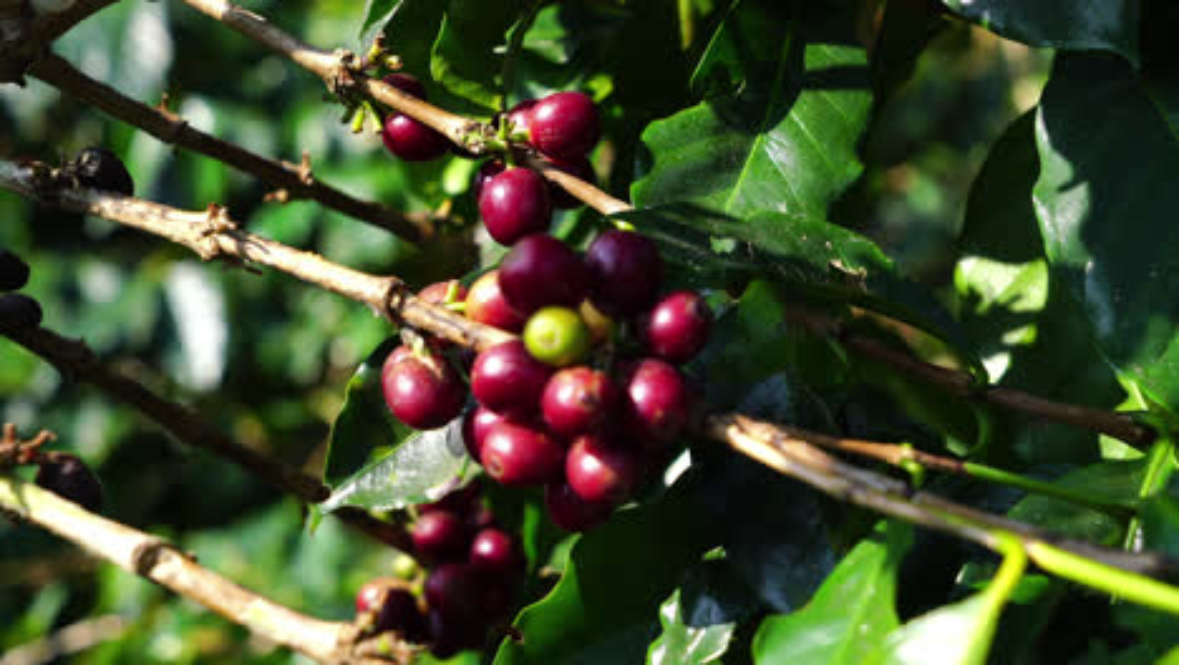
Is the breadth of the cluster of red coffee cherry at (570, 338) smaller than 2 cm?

No.

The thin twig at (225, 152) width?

Around 0.4 cm across.

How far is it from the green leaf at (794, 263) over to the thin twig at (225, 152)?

I get 13.2 cm.

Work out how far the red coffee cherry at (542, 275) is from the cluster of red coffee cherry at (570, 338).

Close to 1.1 cm.

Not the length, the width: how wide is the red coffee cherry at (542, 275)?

1.4 cm, roughly.

